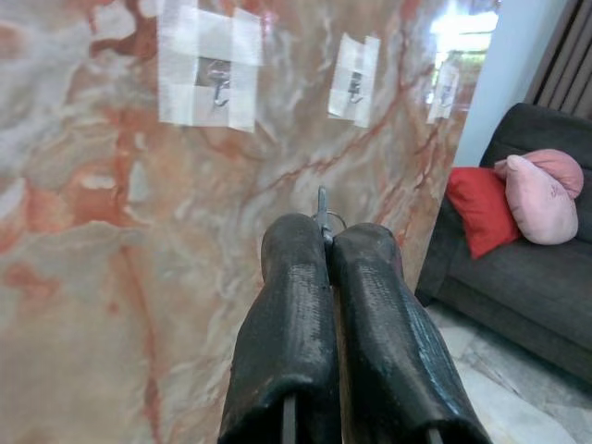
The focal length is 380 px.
The point at (86, 277) and the point at (360, 74): which is further from the camera?
the point at (360, 74)
Quick one: the point at (131, 38) nearer the lens than the point at (205, 253)? Reply YES or NO.
YES
depth from camera for the point at (139, 22)
about 0.251 metres
Let me know the depth of the point at (92, 167).
about 0.262 metres
Say the depth of the point at (146, 49).
about 0.261 metres
I want to know how far the point at (92, 167) is from the point at (205, 253).
about 0.140 metres
What is the Euclidean distance between the point at (131, 38) and the point at (360, 74)?
about 0.287 metres
